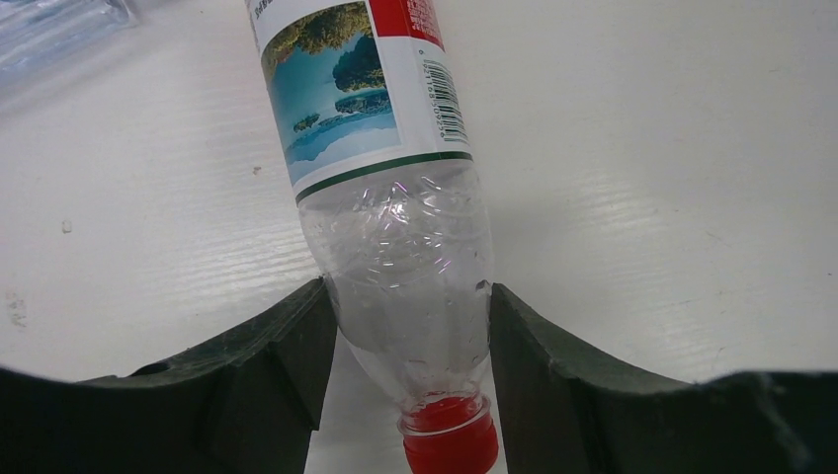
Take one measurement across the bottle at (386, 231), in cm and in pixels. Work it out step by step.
Actual size ≈ 5.9 cm
Opposite edges: (312, 250), (484, 207)
Apparent size = √((484 - 312)² + (250 - 207)²) = 177 px
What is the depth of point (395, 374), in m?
0.136
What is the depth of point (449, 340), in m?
0.134
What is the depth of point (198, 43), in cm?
17.5
